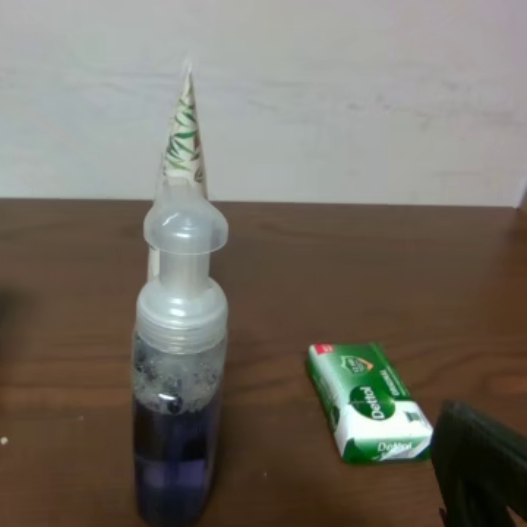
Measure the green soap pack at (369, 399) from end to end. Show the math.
True span ≈ 8.5 cm
Edge pixels: (348, 345), (394, 460)
Apparent span = √((394 − 348)² + (460 − 345)²) = 124 px
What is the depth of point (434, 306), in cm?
44.6
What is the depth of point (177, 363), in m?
0.192
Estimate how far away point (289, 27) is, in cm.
52.4
